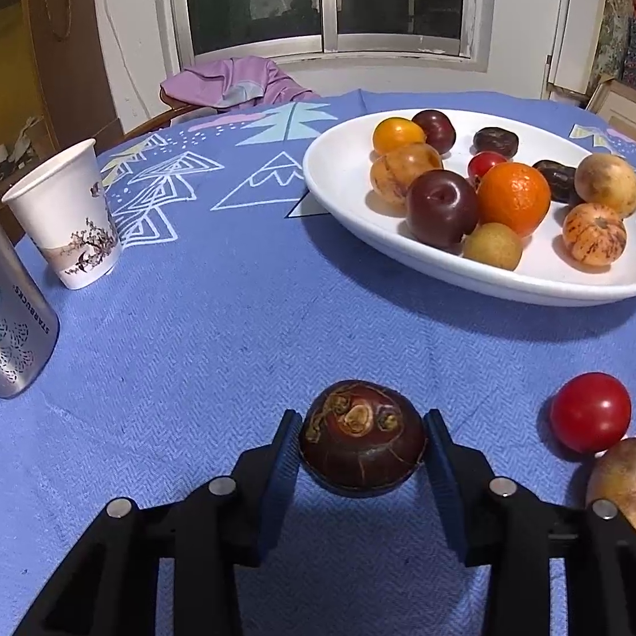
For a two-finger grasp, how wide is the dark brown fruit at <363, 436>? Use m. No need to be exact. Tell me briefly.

Maybe 0.04 m.

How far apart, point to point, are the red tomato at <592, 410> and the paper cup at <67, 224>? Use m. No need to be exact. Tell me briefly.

It's about 0.28 m.

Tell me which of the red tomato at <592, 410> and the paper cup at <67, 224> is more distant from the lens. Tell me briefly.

My answer is the paper cup.

